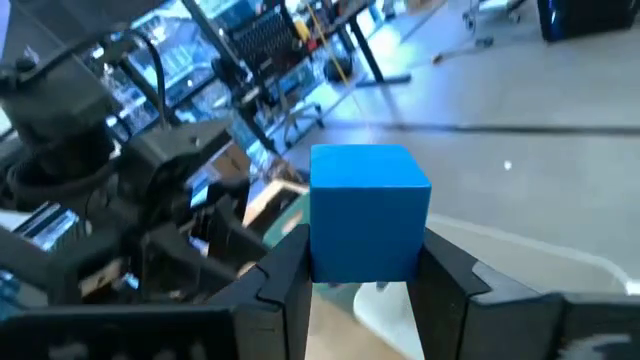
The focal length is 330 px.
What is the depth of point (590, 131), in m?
1.587
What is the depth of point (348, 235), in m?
0.082
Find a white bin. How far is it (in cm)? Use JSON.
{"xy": [552, 268], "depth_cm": 28.6}
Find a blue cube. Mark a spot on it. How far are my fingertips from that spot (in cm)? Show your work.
Where the fingertips would meet: at (357, 237), depth ~ 10.9 cm
Blue cube: at (370, 181), depth ~ 7.9 cm
Forward = object depth - fingertip depth = 7.9 - 10.9 = -3.0 cm
Right of the fingertips ~ 0.0 cm
Down from the fingertips ~ -1.9 cm
Distance = sqrt(forward**2 + right**2 + down**2) = sqrt((-3.0)**2 + 0.0**2 + (-1.9)**2) = 3.6 cm
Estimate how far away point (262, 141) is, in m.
2.938
